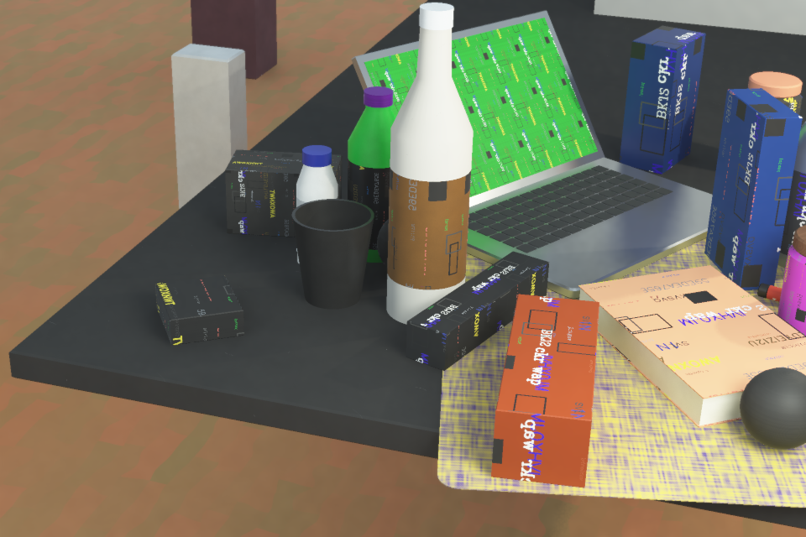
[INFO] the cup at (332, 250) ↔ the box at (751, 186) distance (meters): 0.4
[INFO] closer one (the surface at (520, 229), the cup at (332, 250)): cup at (332, 250)
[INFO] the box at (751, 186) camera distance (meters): 1.3
